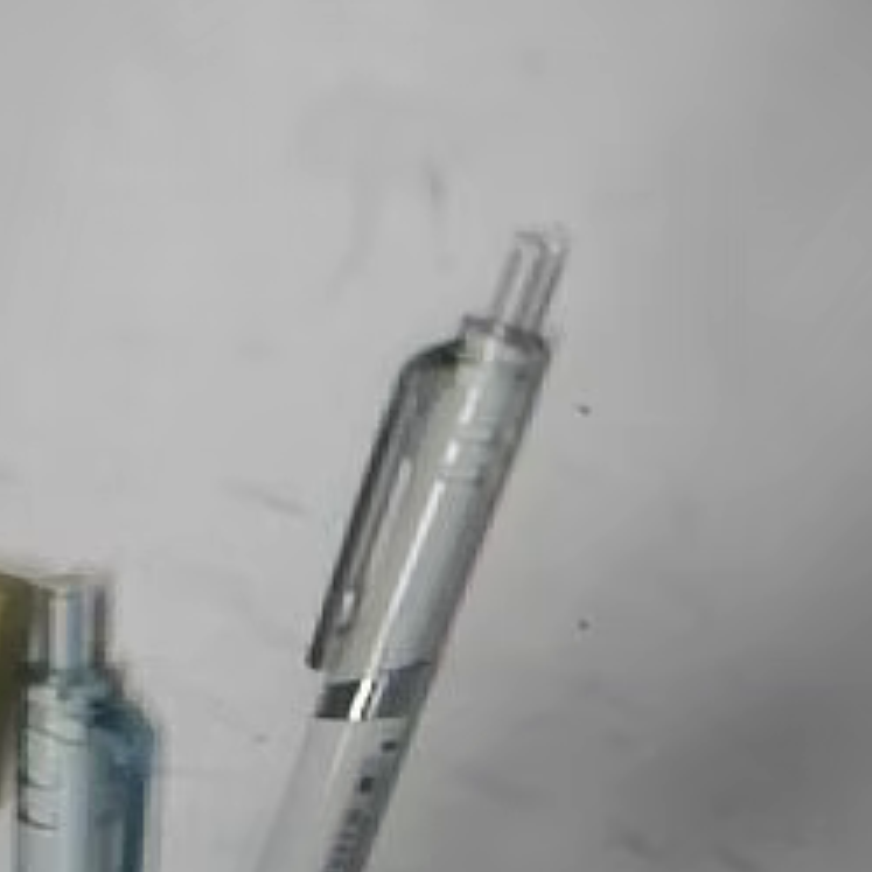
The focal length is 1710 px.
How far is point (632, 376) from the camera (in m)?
0.21
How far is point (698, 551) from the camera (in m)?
0.21
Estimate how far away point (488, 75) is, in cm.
20.2
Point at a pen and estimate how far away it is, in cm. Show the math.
Location: (460, 404)
Opposite edges: (313, 641), (428, 683)
Apparent size = √((428 - 313)² + (683 - 641)²) = 122 px
Actual size ≈ 1.5 cm
Distance = focal length · actual size / apparent size = 1710 · 1.5 / 122 = 21.0 cm
